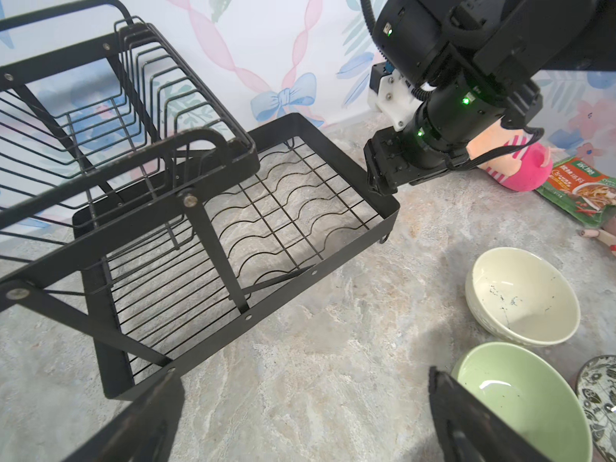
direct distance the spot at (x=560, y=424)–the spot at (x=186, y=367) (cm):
40
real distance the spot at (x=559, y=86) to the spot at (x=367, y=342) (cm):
64
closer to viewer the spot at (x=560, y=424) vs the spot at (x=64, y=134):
spot at (x=560, y=424)
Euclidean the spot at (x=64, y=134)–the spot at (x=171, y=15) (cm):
23
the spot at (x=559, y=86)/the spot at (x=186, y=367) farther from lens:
spot at (x=559, y=86)
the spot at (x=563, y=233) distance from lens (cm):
41
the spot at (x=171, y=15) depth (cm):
37
